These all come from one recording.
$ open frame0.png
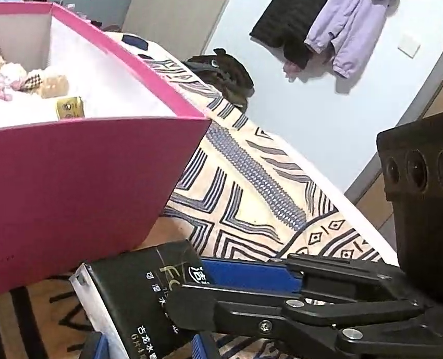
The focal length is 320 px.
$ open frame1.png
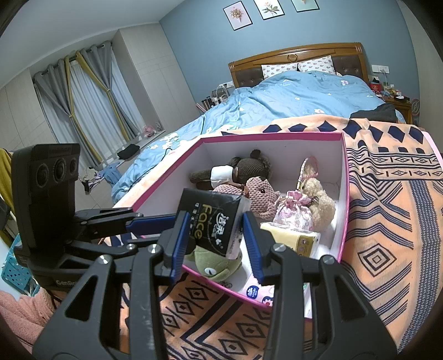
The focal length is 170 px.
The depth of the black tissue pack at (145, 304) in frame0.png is 112 mm.
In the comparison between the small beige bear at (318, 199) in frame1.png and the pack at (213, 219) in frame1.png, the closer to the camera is the pack.
